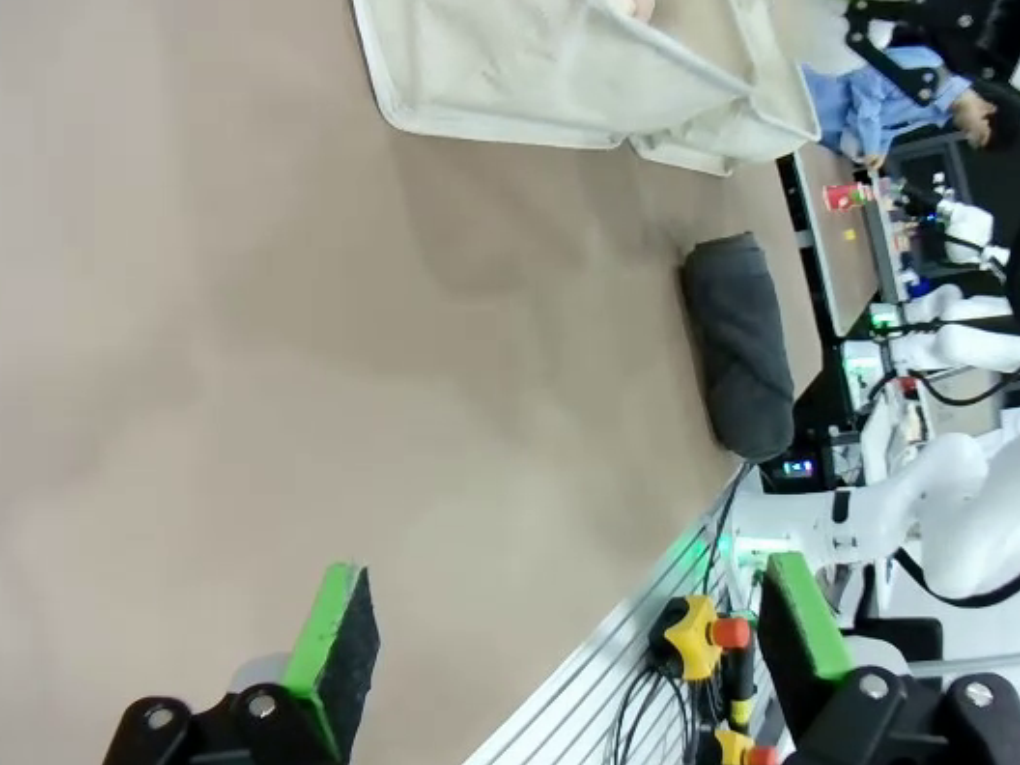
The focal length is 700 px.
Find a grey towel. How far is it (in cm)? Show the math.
Position in the image: (738, 342)
Opposite edges: (714, 237), (765, 460)
Apparent span = √((765 - 714)² + (460 - 237)²) = 229 px
Actual span ≈ 21.1 cm
Distance = focal length × actual span / apparent span = 700 × 21.1 / 229 = 64.5 cm
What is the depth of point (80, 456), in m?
0.20
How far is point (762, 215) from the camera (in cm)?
93.3
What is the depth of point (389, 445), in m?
0.32
